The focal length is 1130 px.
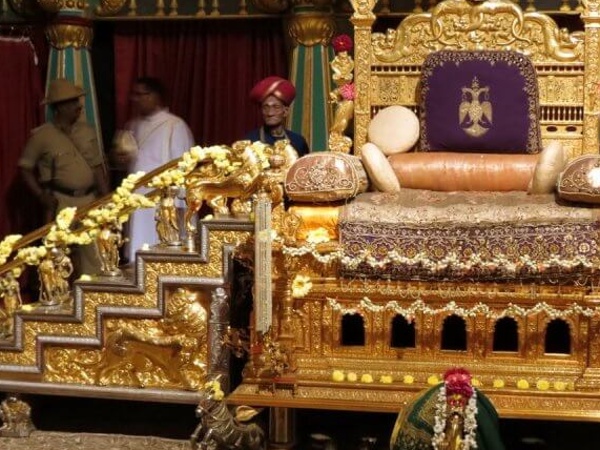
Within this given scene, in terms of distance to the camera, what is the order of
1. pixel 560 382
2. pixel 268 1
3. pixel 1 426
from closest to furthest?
pixel 560 382
pixel 1 426
pixel 268 1

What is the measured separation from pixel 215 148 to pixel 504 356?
1.78m

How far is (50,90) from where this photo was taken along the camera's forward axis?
25.2ft

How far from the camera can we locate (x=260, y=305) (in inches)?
200

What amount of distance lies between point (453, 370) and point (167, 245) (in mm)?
1753

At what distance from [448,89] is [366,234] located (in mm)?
1414

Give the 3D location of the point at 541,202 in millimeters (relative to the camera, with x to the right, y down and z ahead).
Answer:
(1151, -107, 5342)

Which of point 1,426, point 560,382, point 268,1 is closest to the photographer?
point 560,382

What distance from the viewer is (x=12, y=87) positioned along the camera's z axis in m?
9.13

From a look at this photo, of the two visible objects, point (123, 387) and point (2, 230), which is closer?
point (123, 387)

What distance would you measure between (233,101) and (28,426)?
4020 mm

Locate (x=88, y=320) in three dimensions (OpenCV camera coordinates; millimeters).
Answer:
(-1043, 470, 5614)

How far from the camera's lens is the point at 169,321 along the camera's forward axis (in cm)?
549

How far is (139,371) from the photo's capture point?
5565 mm

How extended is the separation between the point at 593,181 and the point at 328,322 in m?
1.36

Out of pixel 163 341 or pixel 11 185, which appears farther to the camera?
pixel 11 185

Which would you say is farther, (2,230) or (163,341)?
(2,230)

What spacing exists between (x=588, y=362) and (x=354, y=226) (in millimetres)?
1199

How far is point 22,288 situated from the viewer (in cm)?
917

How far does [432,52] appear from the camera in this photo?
6.39 metres

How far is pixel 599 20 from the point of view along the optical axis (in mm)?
6145

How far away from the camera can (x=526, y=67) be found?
6.16 meters

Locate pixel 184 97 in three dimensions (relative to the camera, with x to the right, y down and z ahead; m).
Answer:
(-0.94, -1.04, 9.17)
